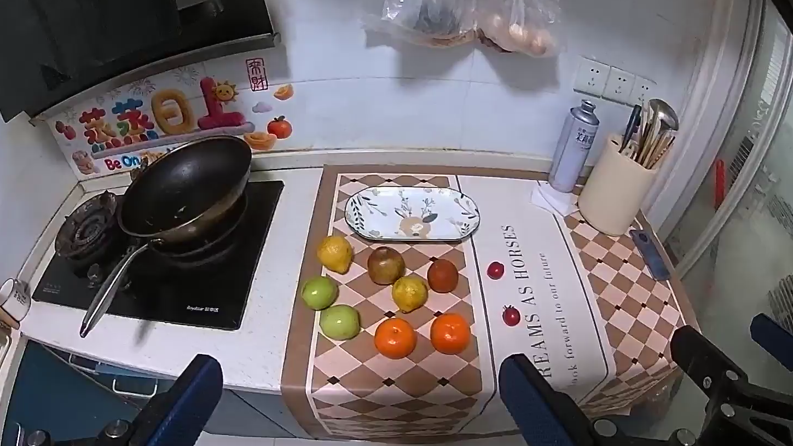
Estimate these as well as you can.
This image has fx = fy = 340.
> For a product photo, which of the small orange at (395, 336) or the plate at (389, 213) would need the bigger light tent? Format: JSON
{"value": "the plate"}
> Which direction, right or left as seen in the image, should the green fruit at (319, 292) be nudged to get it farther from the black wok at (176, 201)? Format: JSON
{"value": "right"}
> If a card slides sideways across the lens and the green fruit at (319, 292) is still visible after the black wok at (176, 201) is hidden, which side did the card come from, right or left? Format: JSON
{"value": "left"}
